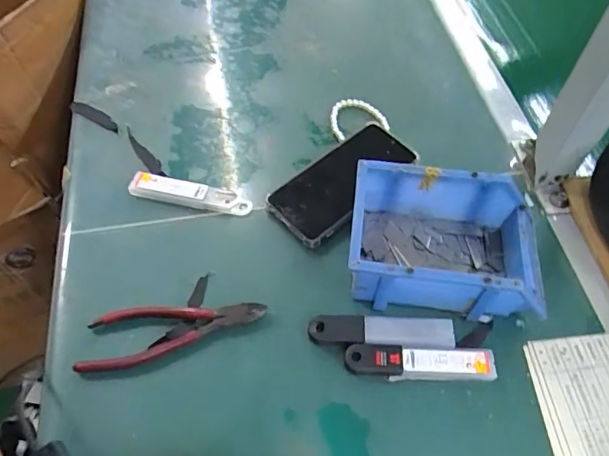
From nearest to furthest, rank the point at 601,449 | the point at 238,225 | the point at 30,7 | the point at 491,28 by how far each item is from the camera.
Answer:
1. the point at 601,449
2. the point at 238,225
3. the point at 30,7
4. the point at 491,28

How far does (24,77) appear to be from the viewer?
2.157ft

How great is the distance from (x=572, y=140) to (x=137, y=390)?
468 millimetres

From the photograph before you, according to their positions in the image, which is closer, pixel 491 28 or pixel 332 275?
pixel 332 275

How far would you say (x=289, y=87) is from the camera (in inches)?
25.04

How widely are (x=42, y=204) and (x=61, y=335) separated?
0.378 meters

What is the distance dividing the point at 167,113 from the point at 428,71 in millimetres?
344

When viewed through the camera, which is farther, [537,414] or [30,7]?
[30,7]

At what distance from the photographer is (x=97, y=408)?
0.412 m

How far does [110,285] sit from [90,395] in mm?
105

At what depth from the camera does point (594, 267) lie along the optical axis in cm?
48.6

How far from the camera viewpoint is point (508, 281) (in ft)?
1.279

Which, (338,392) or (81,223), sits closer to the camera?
(338,392)

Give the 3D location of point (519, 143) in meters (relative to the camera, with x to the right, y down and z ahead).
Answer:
(0.255, -0.100, 0.572)

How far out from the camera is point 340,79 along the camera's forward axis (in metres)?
0.642

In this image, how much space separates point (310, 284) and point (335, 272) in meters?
0.027

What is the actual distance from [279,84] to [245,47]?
8.3 centimetres

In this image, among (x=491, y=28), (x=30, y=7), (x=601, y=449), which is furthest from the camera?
(x=491, y=28)

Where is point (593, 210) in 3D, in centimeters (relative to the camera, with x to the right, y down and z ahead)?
(30.5, -1.8, 50.5)

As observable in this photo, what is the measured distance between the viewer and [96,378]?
1.397 feet

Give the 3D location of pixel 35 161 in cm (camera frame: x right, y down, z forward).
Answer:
(-37.8, -9.3, 71.9)

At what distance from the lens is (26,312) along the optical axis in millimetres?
851

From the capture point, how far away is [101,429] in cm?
40.4
